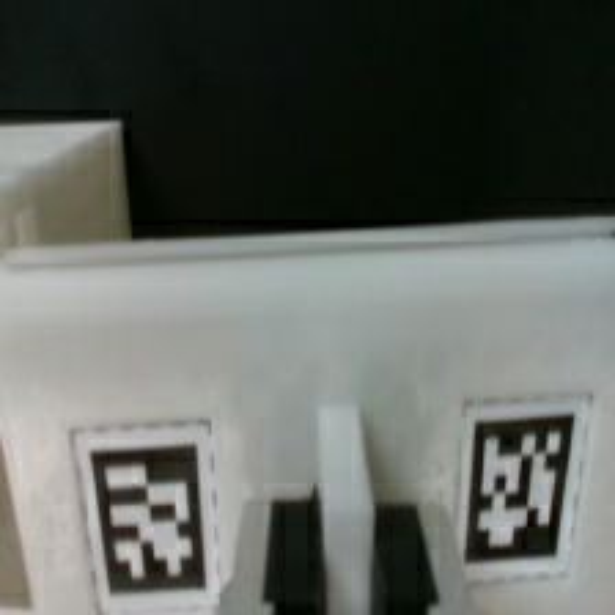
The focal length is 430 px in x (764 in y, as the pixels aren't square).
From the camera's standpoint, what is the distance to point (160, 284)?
9.8 centimetres

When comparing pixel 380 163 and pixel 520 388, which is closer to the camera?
pixel 520 388

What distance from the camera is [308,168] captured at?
130 mm

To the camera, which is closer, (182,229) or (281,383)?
(281,383)

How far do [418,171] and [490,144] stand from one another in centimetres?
2.1

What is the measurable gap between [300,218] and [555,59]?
7.7 cm

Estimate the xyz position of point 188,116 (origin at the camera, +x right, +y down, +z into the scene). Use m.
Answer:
(-0.036, -0.031, 0.127)

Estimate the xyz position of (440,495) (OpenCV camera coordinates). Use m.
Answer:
(0.033, 0.028, 0.112)

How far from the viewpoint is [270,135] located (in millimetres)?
128

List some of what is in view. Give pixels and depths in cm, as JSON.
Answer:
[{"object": "cabinet", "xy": [325, 330], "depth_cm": 10.2}]

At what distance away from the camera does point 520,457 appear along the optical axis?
110 millimetres

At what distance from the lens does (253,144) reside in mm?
128

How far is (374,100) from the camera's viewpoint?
0.13 meters

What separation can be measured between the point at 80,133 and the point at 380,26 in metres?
0.09

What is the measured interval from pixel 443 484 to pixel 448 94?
62mm

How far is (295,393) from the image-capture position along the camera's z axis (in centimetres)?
10.5

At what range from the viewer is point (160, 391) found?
103 mm
